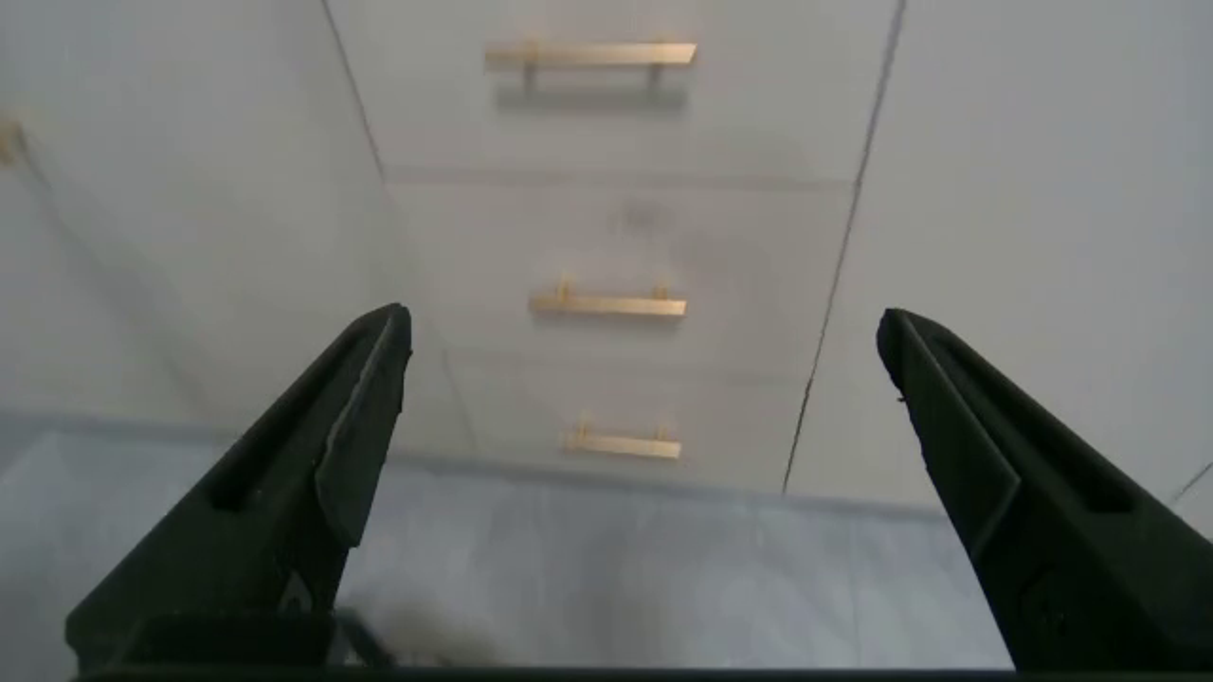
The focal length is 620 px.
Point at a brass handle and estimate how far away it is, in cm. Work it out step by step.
Position in the image: (582, 55)
Edges: (486, 54), (694, 54)
Size in pixels = 694 - 486 = 208 px
True size ≈ 14.9 cm
Distance from the camera = focal length * true size / size in pixels = 620 * 14.9 / 208 = 44.4 cm
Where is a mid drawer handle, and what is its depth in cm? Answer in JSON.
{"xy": [658, 448], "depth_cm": 76.1}
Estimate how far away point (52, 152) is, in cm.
60.1
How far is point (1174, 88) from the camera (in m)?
0.405
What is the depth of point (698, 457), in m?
0.789
